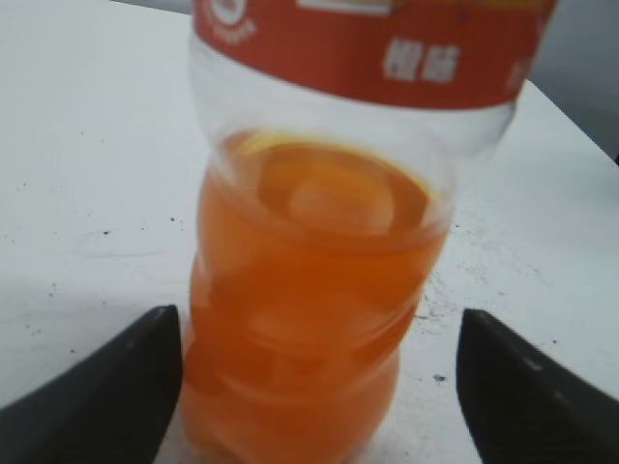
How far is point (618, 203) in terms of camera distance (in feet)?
0.958

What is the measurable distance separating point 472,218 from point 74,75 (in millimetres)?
279

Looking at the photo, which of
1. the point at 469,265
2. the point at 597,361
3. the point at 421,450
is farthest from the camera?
the point at 469,265

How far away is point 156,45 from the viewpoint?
0.401 metres

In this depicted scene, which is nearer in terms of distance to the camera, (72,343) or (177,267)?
(72,343)

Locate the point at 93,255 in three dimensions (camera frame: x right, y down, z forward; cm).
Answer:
(-8.7, 1.6, 19.3)

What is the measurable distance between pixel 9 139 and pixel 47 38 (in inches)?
6.72

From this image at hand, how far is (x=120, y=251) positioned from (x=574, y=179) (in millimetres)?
277

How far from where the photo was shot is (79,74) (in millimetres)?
334

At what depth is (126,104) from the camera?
30.7cm

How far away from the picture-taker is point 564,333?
19.5cm

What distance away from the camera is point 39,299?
17.1 centimetres

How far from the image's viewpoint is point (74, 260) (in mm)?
189

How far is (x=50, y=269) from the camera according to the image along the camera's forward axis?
18.3cm

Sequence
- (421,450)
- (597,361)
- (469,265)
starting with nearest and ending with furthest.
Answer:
1. (421,450)
2. (597,361)
3. (469,265)

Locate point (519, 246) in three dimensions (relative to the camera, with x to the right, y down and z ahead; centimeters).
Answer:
(10.6, 1.5, 24.1)

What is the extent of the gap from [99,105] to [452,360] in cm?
25.4

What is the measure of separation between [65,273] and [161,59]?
24.5 centimetres

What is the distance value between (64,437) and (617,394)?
18.3 cm

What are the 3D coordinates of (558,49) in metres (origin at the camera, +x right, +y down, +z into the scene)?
(0.286, -0.192, 0.553)

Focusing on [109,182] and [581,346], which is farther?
[109,182]

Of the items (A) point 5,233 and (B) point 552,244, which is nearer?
(A) point 5,233

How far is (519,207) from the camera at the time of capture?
0.898 ft
